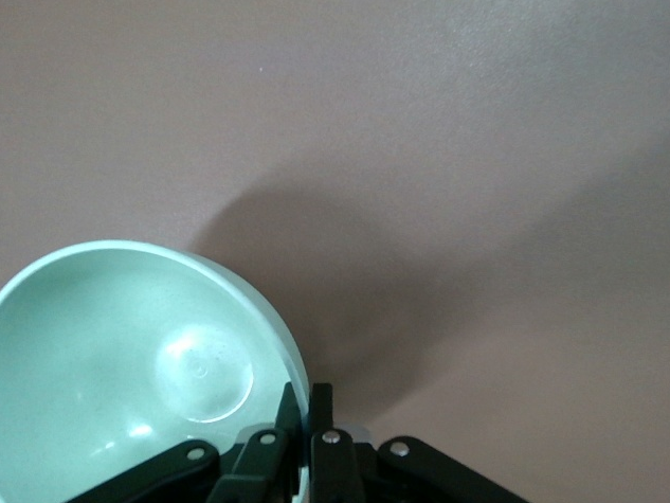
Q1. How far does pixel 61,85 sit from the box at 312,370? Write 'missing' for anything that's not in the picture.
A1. missing

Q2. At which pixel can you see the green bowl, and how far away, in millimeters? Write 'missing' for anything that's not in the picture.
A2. 111,357, 189 millimetres

